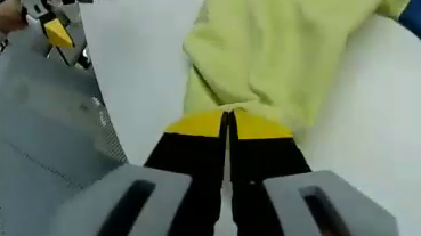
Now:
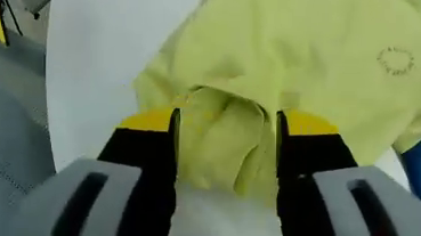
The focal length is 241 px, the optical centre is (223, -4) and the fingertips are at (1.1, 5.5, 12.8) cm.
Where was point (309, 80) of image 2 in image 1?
out of view
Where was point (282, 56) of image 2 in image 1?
out of view
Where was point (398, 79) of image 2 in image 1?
out of view
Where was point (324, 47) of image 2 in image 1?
out of view
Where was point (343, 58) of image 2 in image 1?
out of view
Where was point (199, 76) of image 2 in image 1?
[228, 21]
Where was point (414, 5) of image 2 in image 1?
out of view
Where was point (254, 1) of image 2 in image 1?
out of view
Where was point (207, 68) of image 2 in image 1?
[232, 15]
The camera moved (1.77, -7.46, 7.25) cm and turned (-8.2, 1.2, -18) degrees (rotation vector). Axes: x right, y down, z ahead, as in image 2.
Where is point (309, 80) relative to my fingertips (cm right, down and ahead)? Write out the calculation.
In image 1: out of view, so can't triangulate
Depth by eye: about 17.2 cm
Right of the camera: about 6.8 cm
Down from the camera: about 6.6 cm
Offset = (right, down, depth) - fingertips = (6.8, 6.6, 17.2) - (1.1, 5.5, 12.8) = (5.7, 1.1, 4.4) cm
Between the fingers? no
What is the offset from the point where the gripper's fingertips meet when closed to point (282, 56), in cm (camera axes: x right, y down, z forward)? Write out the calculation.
In image 1: out of view, so can't triangulate
Depth by eye: about 19.2 cm
Right of the camera: about 4.9 cm
Down from the camera: about 5.0 cm
Offset = (right, down, depth) - fingertips = (4.9, 5.0, 19.2) - (1.1, 5.5, 12.8) = (3.8, -0.5, 6.4) cm
Between the fingers? no
